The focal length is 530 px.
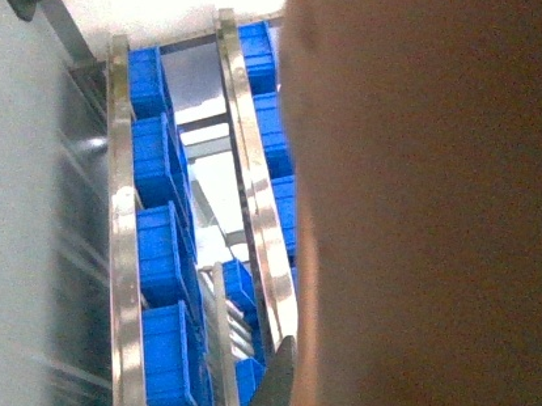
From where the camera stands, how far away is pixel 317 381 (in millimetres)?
66

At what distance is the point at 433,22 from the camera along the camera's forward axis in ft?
0.147

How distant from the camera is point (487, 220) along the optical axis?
0.150 feet

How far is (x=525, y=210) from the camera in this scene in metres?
0.044

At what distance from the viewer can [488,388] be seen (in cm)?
4.9

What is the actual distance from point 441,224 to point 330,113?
0.63 inches

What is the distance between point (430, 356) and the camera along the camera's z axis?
0.051 meters

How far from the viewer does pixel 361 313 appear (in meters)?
0.056

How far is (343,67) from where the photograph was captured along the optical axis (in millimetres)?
52

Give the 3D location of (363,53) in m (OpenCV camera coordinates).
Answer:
(0.009, -0.014, 0.050)

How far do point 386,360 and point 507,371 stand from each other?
12mm

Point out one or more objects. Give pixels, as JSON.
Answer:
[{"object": "rack", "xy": [126, 263]}]

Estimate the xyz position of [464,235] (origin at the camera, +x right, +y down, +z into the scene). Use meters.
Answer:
(0.017, 0.003, 0.047)
